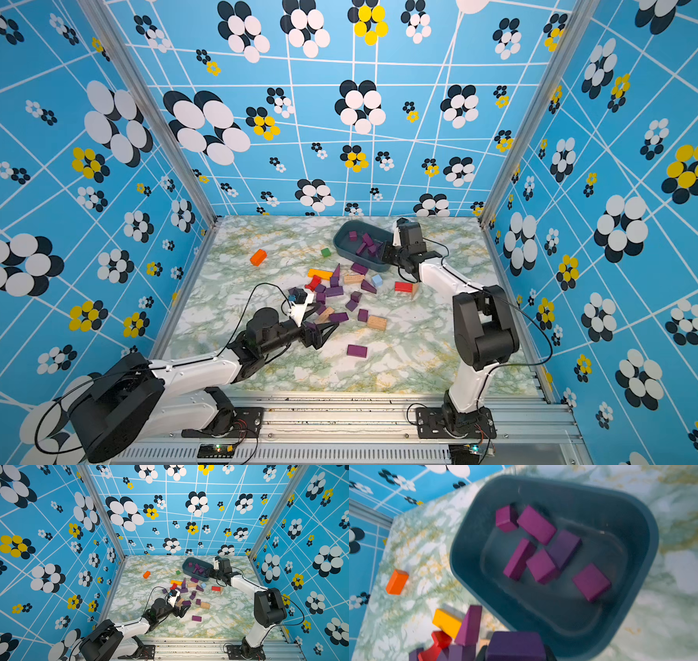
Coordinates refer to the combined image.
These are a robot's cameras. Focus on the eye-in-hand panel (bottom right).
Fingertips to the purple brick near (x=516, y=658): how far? Roughly 2.4 cm.
